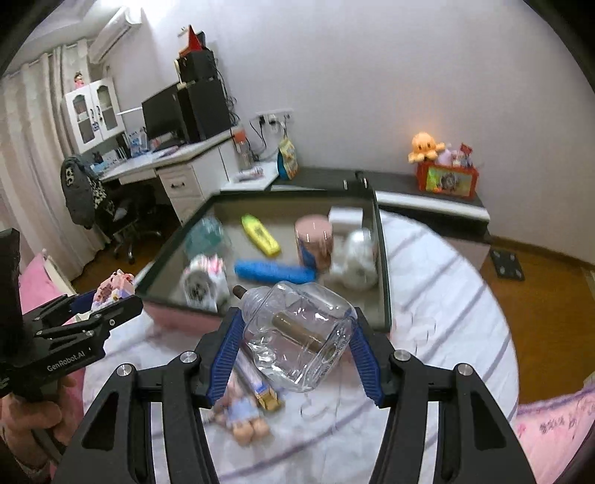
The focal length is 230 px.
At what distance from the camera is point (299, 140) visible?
1268mm

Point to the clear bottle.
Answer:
[298, 335]

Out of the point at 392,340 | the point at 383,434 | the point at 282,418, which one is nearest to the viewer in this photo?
the point at 383,434

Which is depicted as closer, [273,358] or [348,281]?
[273,358]

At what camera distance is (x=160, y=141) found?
153.0cm

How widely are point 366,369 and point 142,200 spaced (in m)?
2.02

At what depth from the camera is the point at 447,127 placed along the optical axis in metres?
0.88

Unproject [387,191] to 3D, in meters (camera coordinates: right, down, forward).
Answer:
(0.461, -0.310, 1.020)

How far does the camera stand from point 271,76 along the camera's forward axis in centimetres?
103.3

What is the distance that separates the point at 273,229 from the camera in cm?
35.8

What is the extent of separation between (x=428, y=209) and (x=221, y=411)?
1056mm

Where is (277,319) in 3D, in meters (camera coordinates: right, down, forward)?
(-0.007, 0.032, 0.112)

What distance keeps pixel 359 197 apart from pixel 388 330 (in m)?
0.23

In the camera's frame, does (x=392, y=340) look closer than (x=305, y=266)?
Yes

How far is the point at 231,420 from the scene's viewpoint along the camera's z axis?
5.73 inches

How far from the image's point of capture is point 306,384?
9.9 centimetres

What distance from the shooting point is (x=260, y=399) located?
164 millimetres

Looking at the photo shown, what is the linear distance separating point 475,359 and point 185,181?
1.30 m
